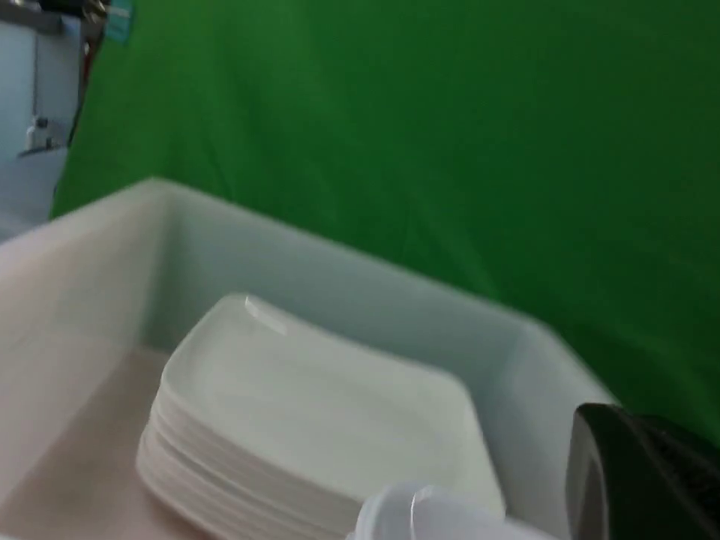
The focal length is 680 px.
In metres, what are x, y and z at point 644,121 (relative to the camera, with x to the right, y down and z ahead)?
(0.264, -0.138, 0.629)

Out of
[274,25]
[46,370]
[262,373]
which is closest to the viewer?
[46,370]

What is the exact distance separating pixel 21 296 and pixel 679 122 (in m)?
0.571

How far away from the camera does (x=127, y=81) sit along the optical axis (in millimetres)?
623

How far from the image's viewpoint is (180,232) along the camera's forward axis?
0.592m

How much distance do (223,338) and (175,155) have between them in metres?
0.229

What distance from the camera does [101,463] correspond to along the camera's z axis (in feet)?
1.378

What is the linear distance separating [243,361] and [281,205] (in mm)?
219

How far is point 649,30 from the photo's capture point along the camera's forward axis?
1.995ft

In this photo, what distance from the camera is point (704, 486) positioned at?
0.088 meters

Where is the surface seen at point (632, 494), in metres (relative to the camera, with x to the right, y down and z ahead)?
(0.035, 0.029, 0.086)

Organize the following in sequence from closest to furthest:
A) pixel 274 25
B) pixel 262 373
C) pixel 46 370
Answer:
pixel 46 370, pixel 262 373, pixel 274 25

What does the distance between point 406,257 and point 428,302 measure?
2.37 inches

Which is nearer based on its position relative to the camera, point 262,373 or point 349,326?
point 262,373

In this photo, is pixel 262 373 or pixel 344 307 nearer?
pixel 262 373

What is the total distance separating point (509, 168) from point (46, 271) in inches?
17.22

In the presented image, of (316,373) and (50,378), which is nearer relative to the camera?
(50,378)

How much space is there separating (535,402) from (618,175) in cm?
24.2

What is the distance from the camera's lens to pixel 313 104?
62.7 centimetres

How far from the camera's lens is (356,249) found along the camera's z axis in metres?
0.661

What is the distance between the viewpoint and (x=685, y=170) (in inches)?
25.25

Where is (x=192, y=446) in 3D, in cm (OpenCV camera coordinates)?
(-9.8, 10.4, 39.9)

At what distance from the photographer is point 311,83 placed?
62.3 centimetres
